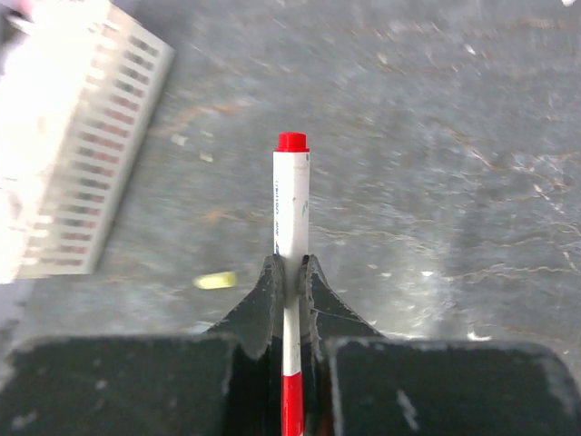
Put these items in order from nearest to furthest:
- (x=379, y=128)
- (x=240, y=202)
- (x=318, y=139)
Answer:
(x=379, y=128) → (x=318, y=139) → (x=240, y=202)

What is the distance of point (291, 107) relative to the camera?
0.322 metres

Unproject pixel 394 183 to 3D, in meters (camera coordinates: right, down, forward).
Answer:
(0.070, -0.023, 0.263)

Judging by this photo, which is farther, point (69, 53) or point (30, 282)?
point (30, 282)

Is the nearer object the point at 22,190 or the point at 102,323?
the point at 22,190

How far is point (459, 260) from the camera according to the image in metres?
0.233

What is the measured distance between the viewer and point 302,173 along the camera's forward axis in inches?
5.38

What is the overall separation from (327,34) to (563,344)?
26.7 centimetres

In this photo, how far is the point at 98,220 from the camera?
1.396ft

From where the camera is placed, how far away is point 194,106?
391 mm

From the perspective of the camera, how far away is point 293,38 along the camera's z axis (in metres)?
0.332

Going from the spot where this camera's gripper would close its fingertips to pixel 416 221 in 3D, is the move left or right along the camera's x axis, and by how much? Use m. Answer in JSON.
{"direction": "right", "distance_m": 0.080}

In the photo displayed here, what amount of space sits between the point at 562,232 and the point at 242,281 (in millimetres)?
223

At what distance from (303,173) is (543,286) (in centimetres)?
15.9

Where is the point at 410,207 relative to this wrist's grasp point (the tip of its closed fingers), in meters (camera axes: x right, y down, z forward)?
(0.077, -0.024, 0.105)

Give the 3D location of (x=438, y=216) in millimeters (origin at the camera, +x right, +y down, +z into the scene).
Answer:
(93, -1, 244)

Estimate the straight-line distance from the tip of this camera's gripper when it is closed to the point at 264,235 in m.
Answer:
0.170

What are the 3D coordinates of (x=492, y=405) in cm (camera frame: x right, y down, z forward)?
(1.6, 1.5, 3.1)

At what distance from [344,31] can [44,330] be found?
483mm

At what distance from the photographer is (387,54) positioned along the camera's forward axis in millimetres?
281

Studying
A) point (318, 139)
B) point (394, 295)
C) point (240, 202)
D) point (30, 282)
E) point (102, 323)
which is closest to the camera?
point (394, 295)

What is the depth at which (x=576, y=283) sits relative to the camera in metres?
0.199

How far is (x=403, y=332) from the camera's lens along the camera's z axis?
245mm

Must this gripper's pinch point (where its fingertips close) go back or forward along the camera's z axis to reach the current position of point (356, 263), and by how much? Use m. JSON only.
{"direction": "forward", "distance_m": 0.120}

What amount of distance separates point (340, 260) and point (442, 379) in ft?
0.808

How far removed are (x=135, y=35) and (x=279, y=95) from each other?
0.168 metres

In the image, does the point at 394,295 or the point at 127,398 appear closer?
the point at 127,398
